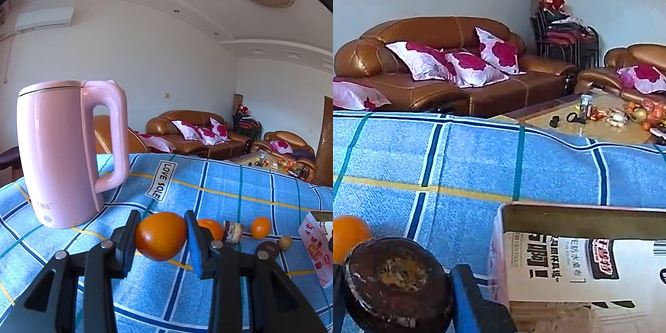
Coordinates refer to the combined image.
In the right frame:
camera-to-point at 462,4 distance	3.2 m
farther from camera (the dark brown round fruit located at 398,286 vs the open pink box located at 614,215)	the open pink box
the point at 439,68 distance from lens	2.2 m
